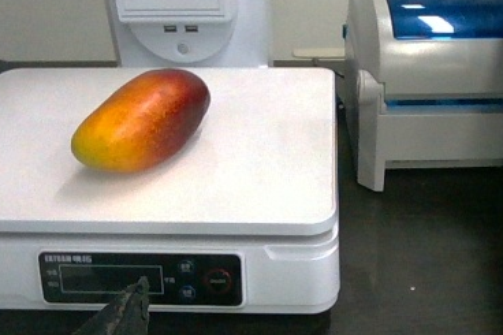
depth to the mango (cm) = 38
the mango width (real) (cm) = 6
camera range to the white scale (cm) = 35
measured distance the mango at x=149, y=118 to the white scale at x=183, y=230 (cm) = 8
